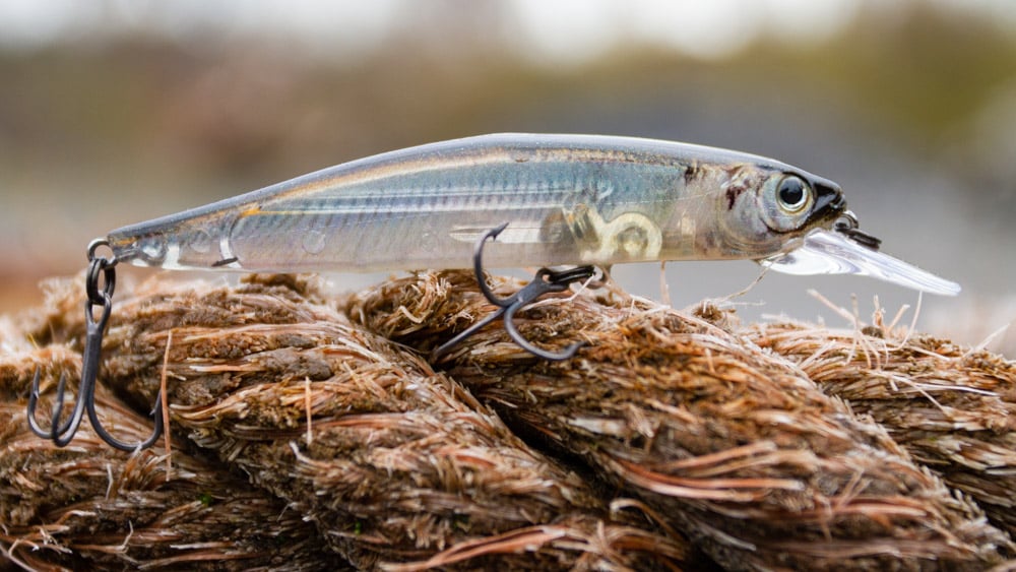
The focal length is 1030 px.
[INFO] the surface at <195, 348> observed depth: 119 mm
[INFO] the clear diving lip located at <852, 261> depth value: 118 mm
[INFO] depth to the fishing lure located at <512, 212>: 118 mm
[INFO] range to the surface at <438, 412>: 110 mm
[INFO] estimated depth of the surface at <229, 390>: 116 mm
[INFO] the fishing lure located at <512, 212>–the clear diving lip located at <852, 261> distance: 40 mm
